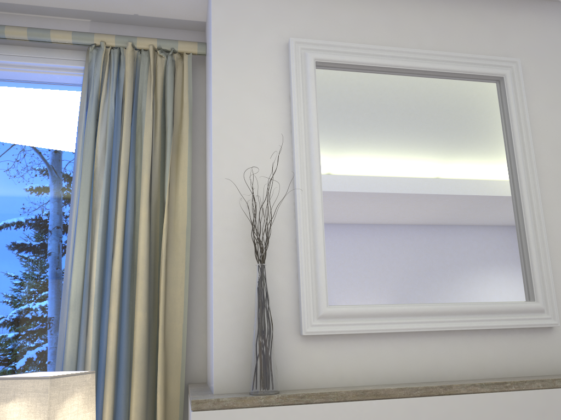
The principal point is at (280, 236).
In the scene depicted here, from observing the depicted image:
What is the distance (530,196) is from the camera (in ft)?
5.31

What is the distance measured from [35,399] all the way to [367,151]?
3.80ft

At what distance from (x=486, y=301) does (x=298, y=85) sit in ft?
2.96

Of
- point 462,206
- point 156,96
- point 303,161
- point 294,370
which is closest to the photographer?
point 294,370

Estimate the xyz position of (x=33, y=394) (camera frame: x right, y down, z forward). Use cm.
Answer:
(-60, 39, 118)

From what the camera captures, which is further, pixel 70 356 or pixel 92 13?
pixel 92 13

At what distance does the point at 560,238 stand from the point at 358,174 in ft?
2.42

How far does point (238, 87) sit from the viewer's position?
4.98 feet

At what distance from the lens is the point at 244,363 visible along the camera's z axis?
1.35m

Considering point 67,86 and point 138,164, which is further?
point 67,86

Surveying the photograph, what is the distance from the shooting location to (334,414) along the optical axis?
4.16 ft

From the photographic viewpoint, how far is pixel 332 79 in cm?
158

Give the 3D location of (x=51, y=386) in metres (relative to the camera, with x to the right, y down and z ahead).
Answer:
(-0.56, 0.37, 1.18)

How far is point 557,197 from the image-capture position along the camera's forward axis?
5.47 ft

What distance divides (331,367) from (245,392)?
254 millimetres

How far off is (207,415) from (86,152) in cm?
101

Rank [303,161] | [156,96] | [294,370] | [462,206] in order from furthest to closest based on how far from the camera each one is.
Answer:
[156,96] > [462,206] > [303,161] > [294,370]

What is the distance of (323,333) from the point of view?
54.2 inches

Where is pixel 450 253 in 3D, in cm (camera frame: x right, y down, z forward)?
(54, 6, 153)

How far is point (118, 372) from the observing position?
1575 mm

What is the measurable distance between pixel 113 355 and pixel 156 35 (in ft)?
4.05

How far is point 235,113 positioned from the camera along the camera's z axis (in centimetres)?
150

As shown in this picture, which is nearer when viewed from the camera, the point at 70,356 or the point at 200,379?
the point at 70,356
